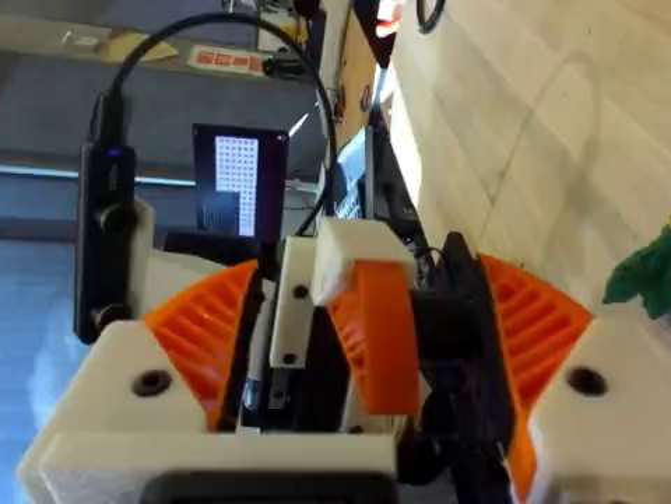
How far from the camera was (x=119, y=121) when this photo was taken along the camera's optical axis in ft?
0.954

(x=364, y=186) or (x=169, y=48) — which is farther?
(x=169, y=48)

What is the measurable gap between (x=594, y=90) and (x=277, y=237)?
6.645 ft

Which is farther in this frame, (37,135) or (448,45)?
(37,135)

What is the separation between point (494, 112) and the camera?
45.6cm

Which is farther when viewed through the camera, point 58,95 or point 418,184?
point 58,95

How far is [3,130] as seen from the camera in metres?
3.146

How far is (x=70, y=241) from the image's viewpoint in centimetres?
306.8

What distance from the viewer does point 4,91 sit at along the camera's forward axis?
3058 millimetres

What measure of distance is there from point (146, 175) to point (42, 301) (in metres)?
0.978

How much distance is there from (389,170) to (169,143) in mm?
2729

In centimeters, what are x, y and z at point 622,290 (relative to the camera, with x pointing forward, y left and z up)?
(24.9, -14.2, -1.9)

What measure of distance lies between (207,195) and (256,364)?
194.9cm

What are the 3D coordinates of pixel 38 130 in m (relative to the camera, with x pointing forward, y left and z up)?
(3.169, 1.807, 0.739)

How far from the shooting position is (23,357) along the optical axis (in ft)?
8.192

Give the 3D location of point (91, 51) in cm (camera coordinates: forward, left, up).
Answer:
(313.1, 147.4, 121.8)

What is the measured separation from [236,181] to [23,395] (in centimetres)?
140.0

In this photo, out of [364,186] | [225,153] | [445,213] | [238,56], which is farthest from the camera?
[238,56]

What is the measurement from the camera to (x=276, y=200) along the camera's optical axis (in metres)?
2.164

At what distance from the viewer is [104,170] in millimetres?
291

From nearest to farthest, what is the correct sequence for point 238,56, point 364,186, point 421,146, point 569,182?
point 569,182 < point 421,146 < point 364,186 < point 238,56

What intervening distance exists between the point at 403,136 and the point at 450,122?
0.185 m

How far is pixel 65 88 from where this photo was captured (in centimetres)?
308.9
